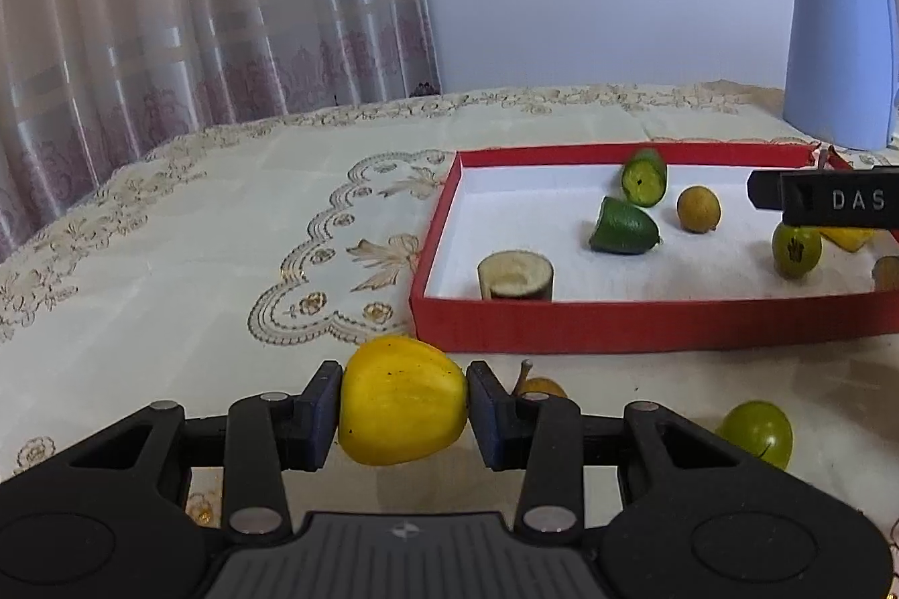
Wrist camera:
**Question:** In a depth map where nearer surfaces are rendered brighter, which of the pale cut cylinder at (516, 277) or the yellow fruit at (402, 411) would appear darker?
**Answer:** the pale cut cylinder

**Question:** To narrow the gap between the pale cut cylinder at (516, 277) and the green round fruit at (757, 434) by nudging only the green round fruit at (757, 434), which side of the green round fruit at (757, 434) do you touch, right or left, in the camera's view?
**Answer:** right

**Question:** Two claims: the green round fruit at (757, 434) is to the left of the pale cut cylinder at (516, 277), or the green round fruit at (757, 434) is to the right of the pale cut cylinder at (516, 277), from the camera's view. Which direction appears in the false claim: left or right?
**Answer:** left

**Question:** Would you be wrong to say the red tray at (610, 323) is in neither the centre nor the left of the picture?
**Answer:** no

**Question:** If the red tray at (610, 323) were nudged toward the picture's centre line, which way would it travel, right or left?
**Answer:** left

